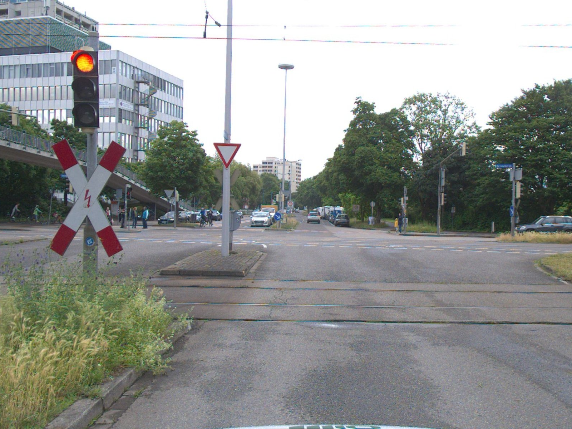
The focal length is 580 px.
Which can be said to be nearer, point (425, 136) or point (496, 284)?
point (496, 284)

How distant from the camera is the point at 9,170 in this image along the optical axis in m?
51.9

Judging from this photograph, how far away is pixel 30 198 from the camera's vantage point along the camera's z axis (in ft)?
209

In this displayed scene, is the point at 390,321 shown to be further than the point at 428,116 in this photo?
No

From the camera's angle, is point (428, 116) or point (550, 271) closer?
point (550, 271)

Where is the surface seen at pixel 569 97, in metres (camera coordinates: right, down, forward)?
(26.38, -10.39, 52.86)

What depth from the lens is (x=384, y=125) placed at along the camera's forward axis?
69.9 metres

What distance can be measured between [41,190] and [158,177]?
1932cm

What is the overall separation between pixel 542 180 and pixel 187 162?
36542mm

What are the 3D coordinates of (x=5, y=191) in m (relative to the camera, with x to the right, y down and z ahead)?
(-27.82, -2.17, 58.21)

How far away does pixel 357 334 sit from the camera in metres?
7.13

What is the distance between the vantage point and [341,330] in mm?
7428

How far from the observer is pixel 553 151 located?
5057cm

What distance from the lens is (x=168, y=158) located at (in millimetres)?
51918

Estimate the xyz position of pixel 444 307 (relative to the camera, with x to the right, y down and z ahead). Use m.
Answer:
(2.65, 1.48, 9.58)

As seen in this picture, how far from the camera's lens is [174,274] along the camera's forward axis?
44.8ft

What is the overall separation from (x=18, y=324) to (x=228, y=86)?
1322 cm

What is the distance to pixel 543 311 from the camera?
923 cm

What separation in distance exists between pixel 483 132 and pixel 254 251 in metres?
45.6

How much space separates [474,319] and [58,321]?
578 cm

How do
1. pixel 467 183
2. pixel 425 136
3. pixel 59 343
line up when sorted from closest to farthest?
pixel 59 343, pixel 467 183, pixel 425 136

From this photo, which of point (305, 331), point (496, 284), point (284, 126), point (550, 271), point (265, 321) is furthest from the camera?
point (284, 126)

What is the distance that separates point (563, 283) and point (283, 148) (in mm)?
40604
